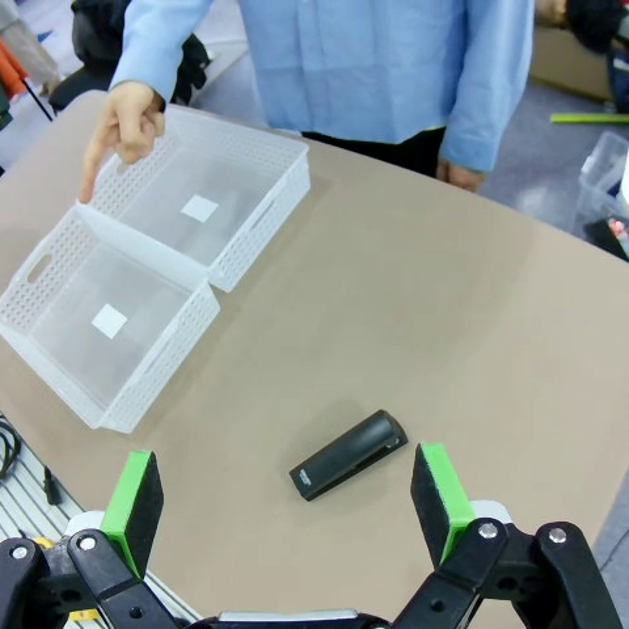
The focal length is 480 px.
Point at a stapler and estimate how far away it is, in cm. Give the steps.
Location: (346, 455)
Endpoints: (296, 487), (397, 423)
Span in the image = sqrt((397 - 296)**2 + (487 - 423)**2) = 120 px
Physical span ~ 11.4 cm
Distance = focal length * physical span / span in the image = 480 * 11.4 / 120 = 45.6 cm
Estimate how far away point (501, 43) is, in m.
0.460
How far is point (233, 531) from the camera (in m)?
0.469
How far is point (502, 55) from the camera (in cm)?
47.0
